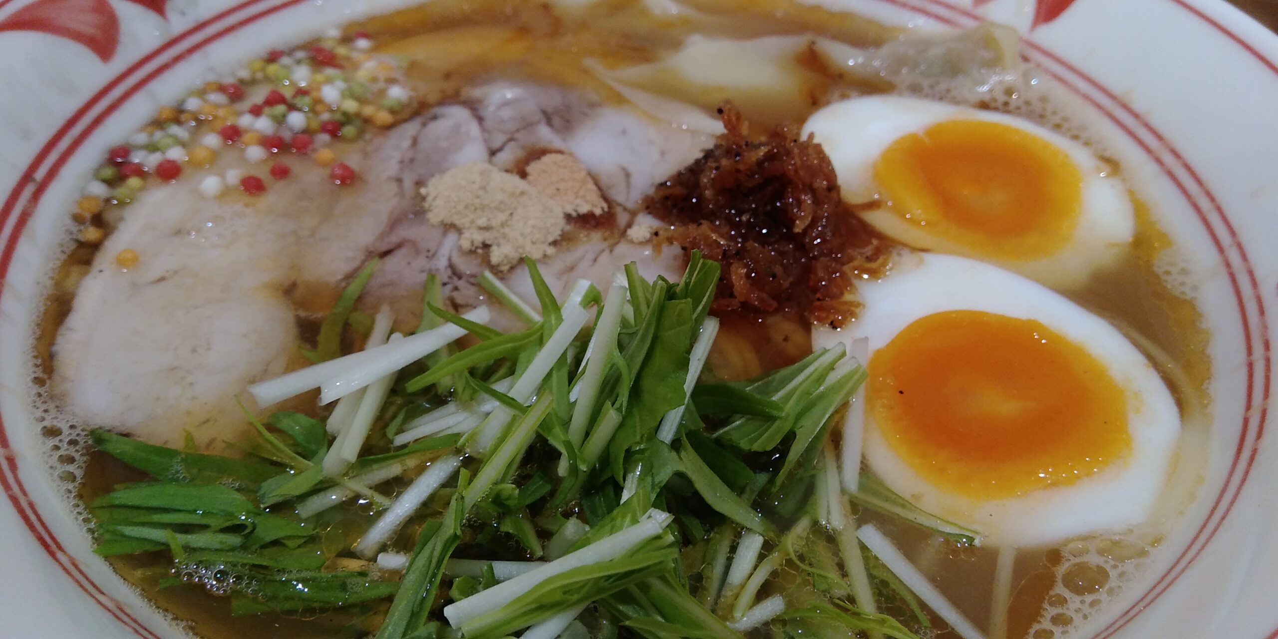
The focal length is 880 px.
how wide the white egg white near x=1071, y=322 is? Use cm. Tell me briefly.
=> 3.8cm
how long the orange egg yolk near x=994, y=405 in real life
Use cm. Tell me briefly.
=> It comes to about 3.8cm.
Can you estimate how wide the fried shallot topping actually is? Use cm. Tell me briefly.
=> It measures about 3.7cm.
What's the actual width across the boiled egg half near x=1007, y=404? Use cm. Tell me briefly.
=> Close to 4.9cm.
